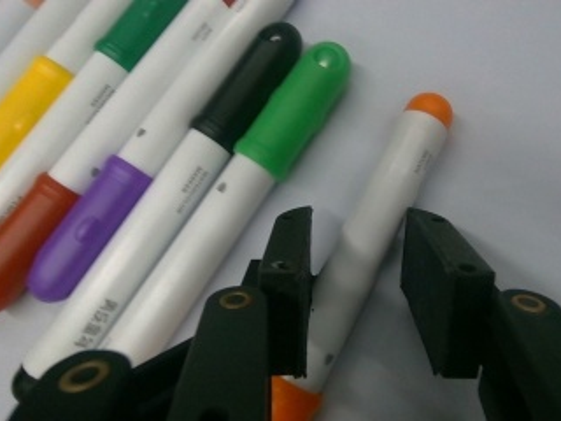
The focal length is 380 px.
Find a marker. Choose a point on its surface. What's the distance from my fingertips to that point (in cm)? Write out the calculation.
Where the fingertips would meet: pixel (350, 240), depth ≈ 11.2 cm
Marker: pixel (342, 285), depth ≈ 10.4 cm
Forward = object depth - fingertip depth = 10.4 - 11.2 = -0.8 cm
Right of the fingertips ≈ -0.3 cm
Down from the fingertips ≈ 1.2 cm
Total distance = √(forward² + right² + down²) = √((-0.8)² + (-0.3)² + 1.2²) = 1.5 cm
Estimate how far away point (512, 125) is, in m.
0.118
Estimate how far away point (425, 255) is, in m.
0.081
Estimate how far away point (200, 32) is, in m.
0.128
